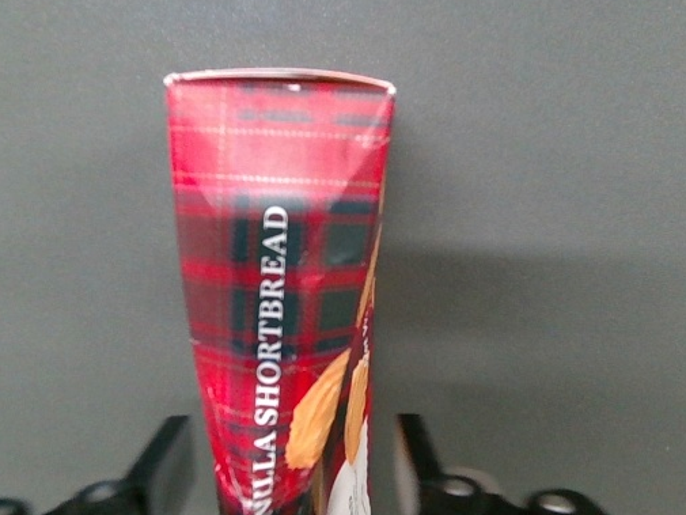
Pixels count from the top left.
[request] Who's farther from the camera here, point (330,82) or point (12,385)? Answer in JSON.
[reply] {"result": "point (12,385)"}
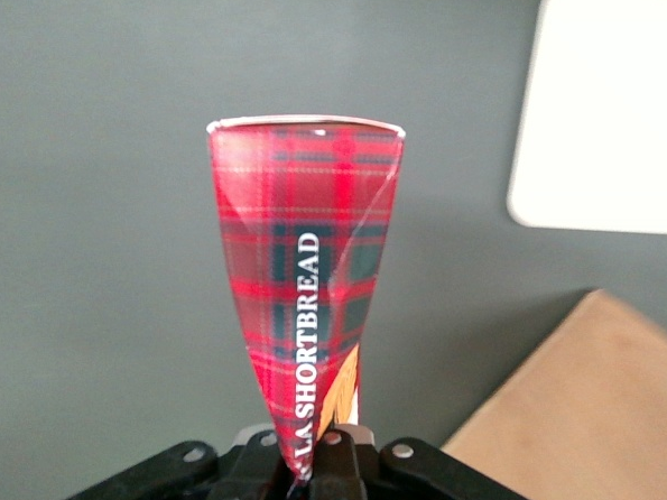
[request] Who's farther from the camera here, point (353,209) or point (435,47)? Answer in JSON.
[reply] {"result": "point (435,47)"}
